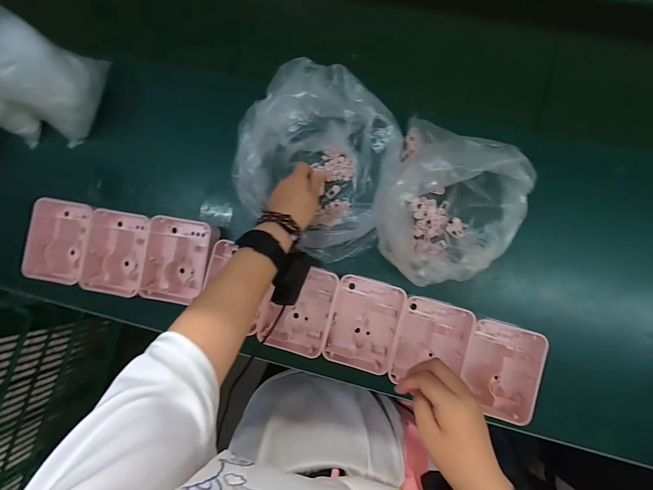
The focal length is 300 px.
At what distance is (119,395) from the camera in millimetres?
222

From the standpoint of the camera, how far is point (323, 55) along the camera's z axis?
0.599 m

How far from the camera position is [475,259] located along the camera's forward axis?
15.89 inches

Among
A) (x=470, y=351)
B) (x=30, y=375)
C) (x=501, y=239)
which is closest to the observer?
(x=501, y=239)

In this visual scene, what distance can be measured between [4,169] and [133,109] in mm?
247

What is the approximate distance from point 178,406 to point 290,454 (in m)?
0.169

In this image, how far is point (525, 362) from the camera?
42.6 centimetres

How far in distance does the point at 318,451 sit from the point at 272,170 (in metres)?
0.364

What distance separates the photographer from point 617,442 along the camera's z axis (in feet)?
1.571

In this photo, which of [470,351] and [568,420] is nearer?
[470,351]

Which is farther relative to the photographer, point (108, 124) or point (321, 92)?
point (108, 124)

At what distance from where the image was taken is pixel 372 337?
1.503ft

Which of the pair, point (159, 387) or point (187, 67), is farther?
point (187, 67)

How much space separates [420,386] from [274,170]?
332mm

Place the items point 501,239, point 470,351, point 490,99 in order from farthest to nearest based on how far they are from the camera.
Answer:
point 490,99 > point 470,351 > point 501,239

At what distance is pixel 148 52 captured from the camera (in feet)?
2.008

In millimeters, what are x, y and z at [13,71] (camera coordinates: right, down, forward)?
(-402, -222, 382)

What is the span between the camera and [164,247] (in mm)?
488

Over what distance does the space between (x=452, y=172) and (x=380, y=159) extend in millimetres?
118

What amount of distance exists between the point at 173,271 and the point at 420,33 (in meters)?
0.614

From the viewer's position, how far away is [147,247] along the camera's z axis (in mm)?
459

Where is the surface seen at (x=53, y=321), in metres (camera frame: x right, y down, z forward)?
(-0.613, 0.172, 0.668)

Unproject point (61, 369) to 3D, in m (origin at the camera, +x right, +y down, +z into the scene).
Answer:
(-0.619, 0.289, 0.696)
